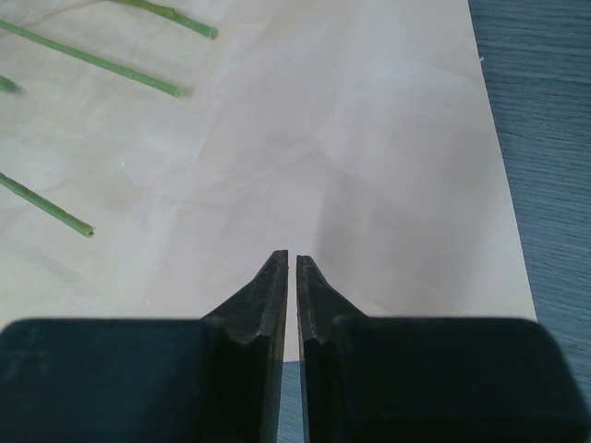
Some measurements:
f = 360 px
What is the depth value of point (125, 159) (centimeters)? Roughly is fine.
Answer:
25 centimeters, roughly.
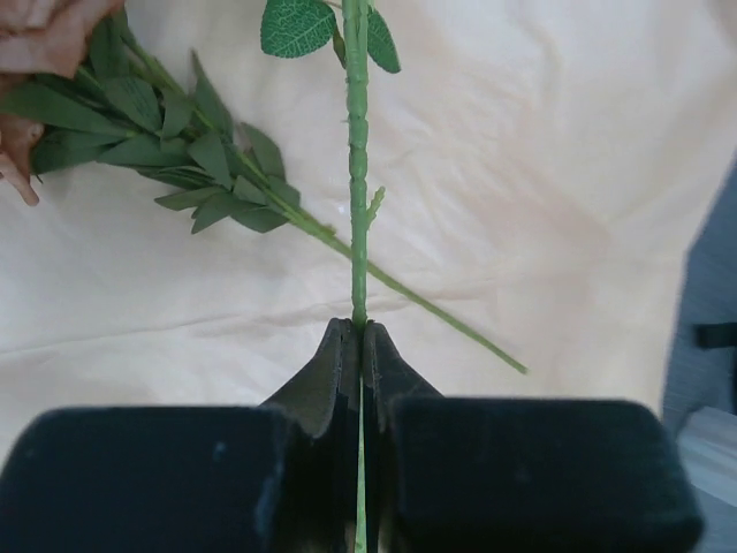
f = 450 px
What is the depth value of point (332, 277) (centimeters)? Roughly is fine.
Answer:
24 centimeters, roughly.
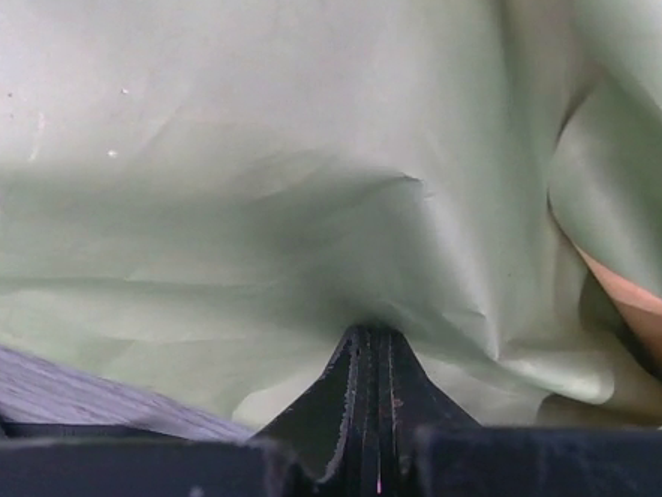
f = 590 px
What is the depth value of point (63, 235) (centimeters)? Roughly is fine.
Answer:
14 centimeters, roughly.
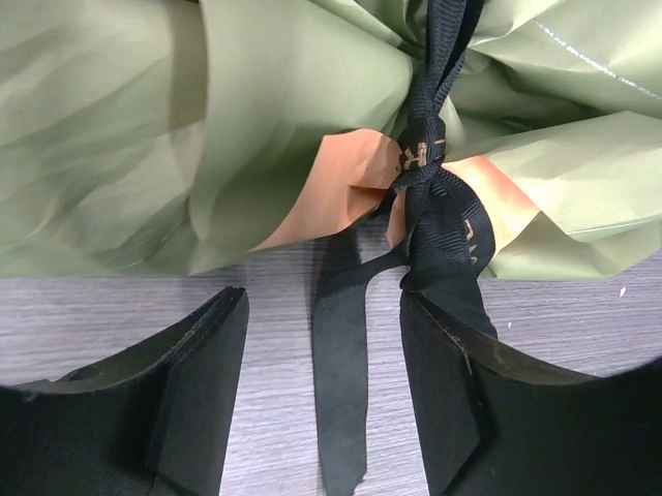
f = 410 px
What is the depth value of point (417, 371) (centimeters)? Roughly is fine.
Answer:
12 centimeters, roughly.
